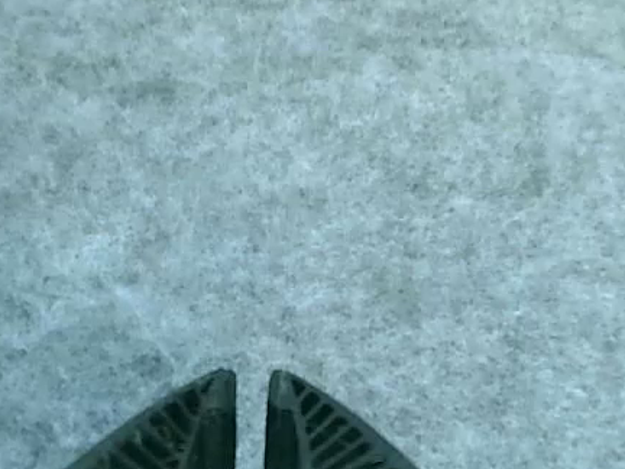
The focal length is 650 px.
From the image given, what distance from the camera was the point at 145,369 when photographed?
141mm

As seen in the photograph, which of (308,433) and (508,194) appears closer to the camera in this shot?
(308,433)

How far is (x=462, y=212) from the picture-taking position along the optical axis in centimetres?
16.2

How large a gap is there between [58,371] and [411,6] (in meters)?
0.13

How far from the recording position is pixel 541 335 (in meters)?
0.15

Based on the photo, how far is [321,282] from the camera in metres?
0.15

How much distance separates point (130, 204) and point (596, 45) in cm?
12.9

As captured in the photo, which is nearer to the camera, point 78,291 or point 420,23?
point 78,291

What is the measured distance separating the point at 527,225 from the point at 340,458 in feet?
0.29

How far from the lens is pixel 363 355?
0.489ft

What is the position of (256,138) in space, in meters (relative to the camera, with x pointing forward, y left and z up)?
(0.162, 0.014, 0.024)

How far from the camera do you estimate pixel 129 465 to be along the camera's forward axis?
0.304 ft

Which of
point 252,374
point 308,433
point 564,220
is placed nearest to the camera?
point 308,433

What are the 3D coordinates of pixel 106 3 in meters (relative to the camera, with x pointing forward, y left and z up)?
(0.169, 0.053, 0.059)

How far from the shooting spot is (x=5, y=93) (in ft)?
0.52

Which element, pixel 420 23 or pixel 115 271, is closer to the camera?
pixel 115 271

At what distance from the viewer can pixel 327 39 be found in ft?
0.57

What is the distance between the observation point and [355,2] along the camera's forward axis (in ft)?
0.58

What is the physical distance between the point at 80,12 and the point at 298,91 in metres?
0.06

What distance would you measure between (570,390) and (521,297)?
2.3cm

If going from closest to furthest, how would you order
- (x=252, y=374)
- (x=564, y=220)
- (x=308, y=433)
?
(x=308, y=433), (x=252, y=374), (x=564, y=220)

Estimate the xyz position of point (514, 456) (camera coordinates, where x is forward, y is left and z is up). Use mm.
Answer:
(146, -45, -50)

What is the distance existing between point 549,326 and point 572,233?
0.02 metres
